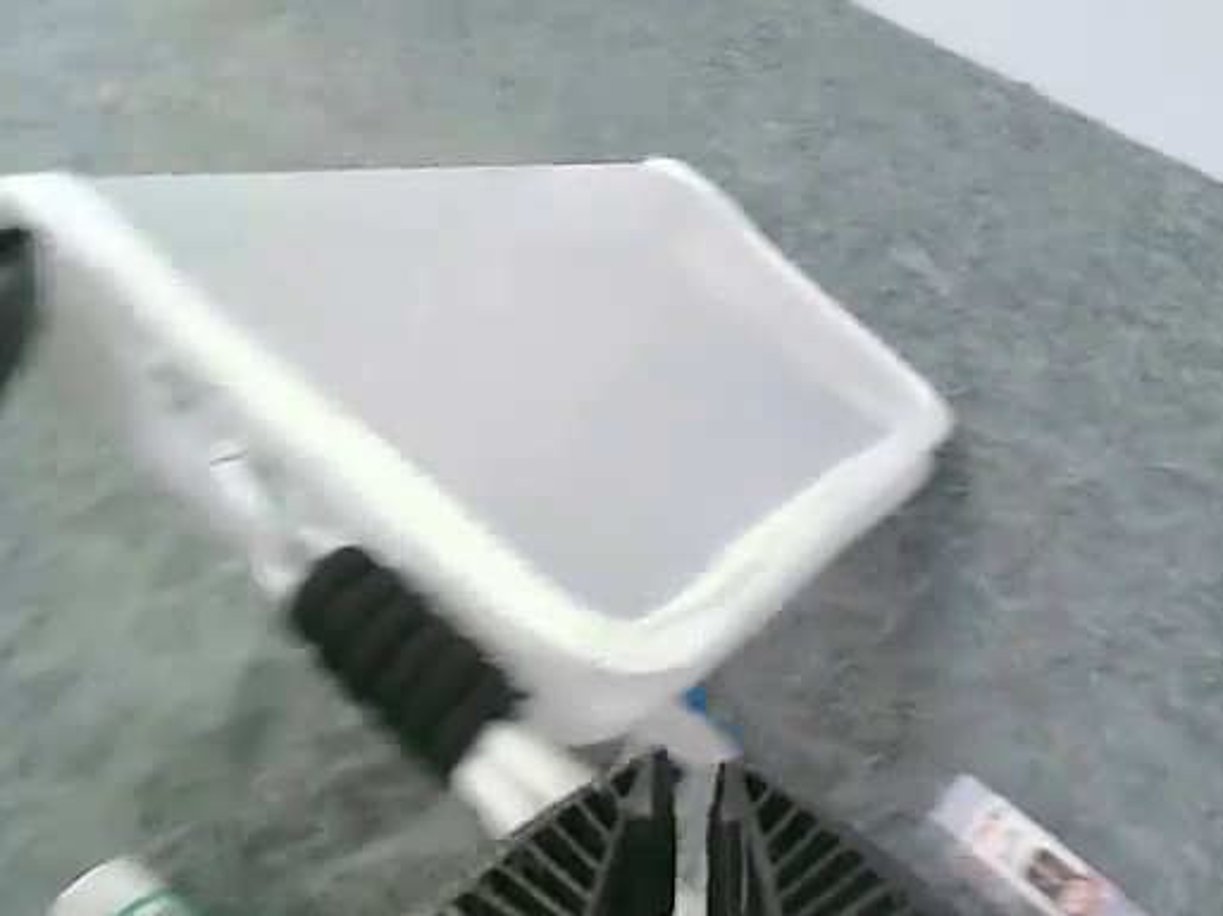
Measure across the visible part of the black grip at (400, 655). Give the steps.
True span ≈ 4.1 cm
Opposite edges: (312, 568), (481, 736)
Apparent span = √((481 − 312)² + (736 − 568)²) = 238 px
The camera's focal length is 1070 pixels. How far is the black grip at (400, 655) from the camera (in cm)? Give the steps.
Distance = focal length × true span ÷ apparent span = 1070 × 4.1 ÷ 238 = 18.4 cm
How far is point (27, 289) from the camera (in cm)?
19.2
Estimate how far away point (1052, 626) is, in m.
0.301
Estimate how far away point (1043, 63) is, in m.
0.527
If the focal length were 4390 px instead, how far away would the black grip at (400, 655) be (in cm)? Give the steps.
Distance = focal length × true span ÷ apparent span = 4390 × 4.1 ÷ 238 = 75.6 cm
